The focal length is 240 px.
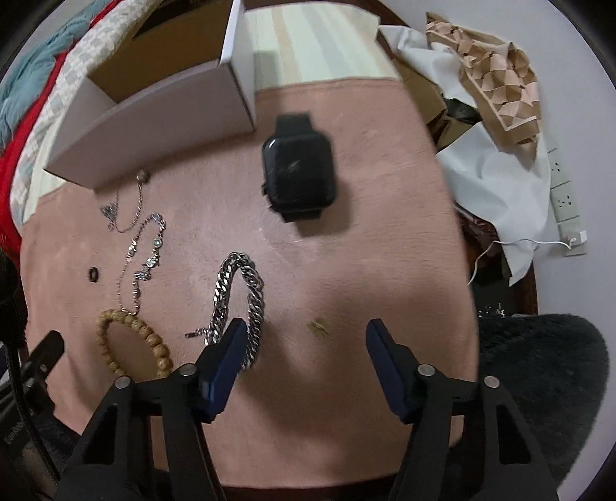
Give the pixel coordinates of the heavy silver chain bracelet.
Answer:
(246, 281)

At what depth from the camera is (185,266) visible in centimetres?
14.2

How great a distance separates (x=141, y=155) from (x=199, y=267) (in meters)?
0.10

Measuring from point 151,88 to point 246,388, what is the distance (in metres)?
0.19

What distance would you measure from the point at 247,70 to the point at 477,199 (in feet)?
1.71

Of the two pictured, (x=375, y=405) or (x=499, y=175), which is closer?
(x=375, y=405)

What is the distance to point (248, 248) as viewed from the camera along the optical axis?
5.57 inches

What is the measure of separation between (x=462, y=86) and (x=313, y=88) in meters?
0.58

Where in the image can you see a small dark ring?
(92, 274)

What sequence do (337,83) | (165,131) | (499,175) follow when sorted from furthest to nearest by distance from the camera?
(499,175)
(337,83)
(165,131)

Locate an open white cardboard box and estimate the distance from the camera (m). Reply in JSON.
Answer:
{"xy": [162, 116], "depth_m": 0.105}

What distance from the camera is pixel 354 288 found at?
0.14 m

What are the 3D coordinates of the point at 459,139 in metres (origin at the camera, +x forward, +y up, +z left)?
(0.433, 0.299, -0.373)

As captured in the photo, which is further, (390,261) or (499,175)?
(499,175)

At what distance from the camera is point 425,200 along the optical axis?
0.459 ft

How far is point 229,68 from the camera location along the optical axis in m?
0.09

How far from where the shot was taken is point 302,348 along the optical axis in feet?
0.44

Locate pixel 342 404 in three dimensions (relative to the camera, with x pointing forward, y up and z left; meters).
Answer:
(0.131, -0.091, -0.023)

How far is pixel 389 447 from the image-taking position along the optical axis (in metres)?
0.12

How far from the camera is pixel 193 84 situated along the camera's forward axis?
9.0cm

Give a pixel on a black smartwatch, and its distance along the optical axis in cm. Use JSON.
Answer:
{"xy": [298, 170], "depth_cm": 9.8}
